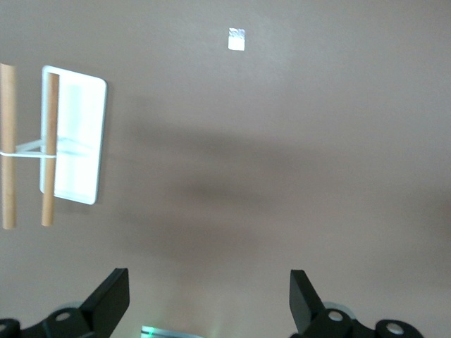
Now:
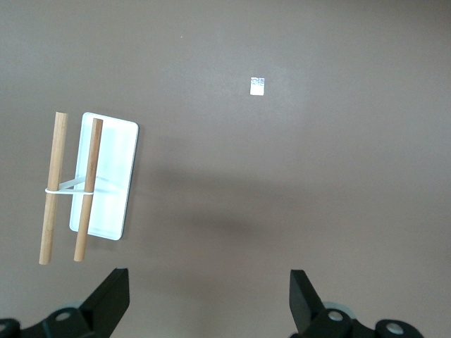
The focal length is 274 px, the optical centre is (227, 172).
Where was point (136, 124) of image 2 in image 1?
[103, 81]
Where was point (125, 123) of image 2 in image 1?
[91, 79]
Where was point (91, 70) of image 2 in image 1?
[48, 14]
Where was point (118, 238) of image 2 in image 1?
[92, 202]
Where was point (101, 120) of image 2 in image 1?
[58, 75]
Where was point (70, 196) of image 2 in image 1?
[38, 158]
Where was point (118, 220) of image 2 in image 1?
[90, 184]
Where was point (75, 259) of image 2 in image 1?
[44, 224]
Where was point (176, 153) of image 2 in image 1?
[149, 113]
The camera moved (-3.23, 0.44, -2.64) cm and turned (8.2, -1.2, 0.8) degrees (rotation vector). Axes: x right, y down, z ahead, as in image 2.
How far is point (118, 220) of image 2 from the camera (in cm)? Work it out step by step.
In image 1: (90, 184)
Lens distortion: small
Corrected for the turn = (90, 184) rotated by (-8.2, 1.2, -0.8) degrees = (95, 225)
Parallax in x = 95 - 118 = -23 px
Pixels from centre = 95 - 227 = -132 px
Depth = (focal length * move right - pixels from centre * move ahead) / parallax = (274 * (-3.23) - (-132) * (-2.64)) / (-23) = (-885.02 - 348.48) / (-23) = -1233.5 / (-23) = 53.6 cm
